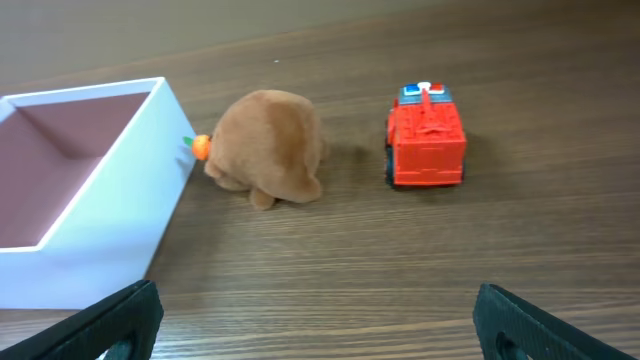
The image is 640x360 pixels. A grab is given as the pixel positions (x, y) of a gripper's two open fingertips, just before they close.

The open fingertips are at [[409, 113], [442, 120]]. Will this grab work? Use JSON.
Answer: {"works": false, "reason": "too_narrow"}

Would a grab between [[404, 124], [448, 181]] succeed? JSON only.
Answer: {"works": false, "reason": "finger_hits_object"}

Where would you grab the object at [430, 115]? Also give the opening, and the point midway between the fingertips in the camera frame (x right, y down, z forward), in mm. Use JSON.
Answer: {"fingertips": [[382, 141], [466, 135]], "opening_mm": 68, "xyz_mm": [88, -33, 269]}

